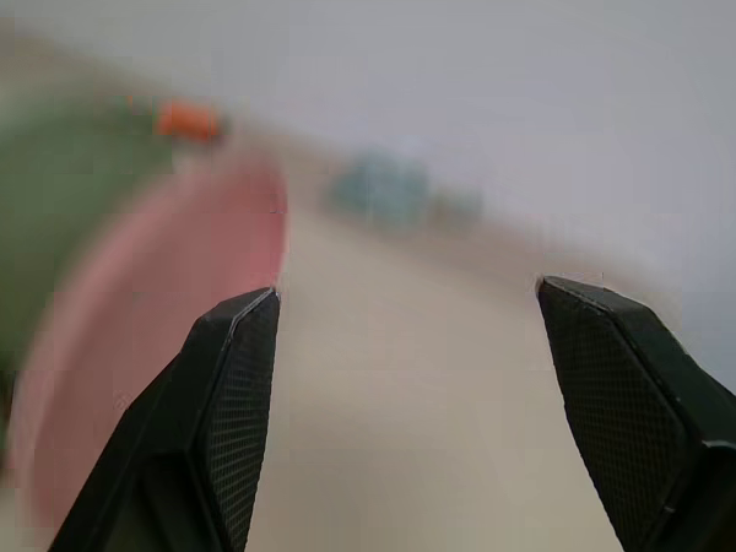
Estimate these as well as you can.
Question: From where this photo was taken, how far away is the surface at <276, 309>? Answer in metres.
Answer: 0.100 m

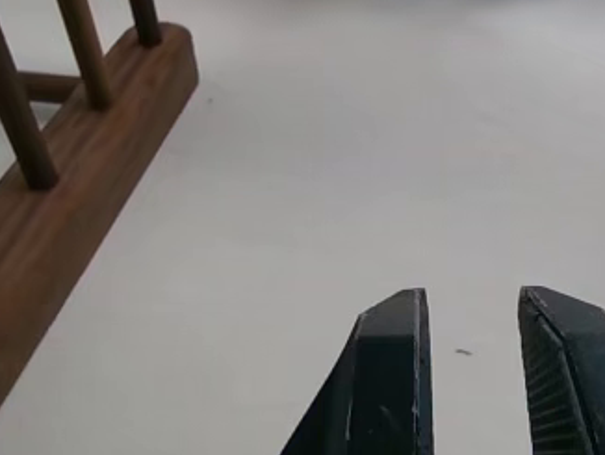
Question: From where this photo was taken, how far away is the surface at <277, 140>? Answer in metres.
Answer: 0.252 m

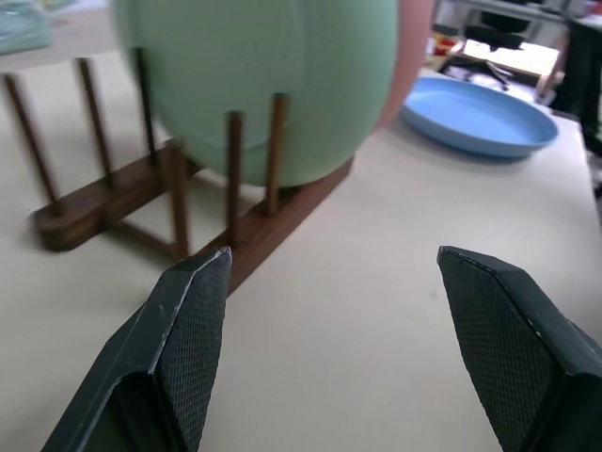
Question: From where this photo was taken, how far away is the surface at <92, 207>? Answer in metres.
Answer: 0.227 m

